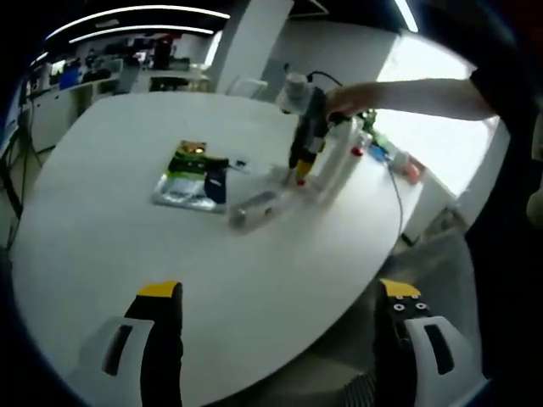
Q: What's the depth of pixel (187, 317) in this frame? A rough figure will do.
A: Maybe 14 cm.
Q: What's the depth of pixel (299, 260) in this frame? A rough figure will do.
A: Maybe 24 cm.
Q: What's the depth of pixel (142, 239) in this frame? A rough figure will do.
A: Maybe 18 cm.
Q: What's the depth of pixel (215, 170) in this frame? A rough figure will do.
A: Maybe 33 cm.
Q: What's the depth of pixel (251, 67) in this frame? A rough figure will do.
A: Maybe 233 cm.
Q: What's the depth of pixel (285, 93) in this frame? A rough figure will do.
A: Maybe 27 cm.
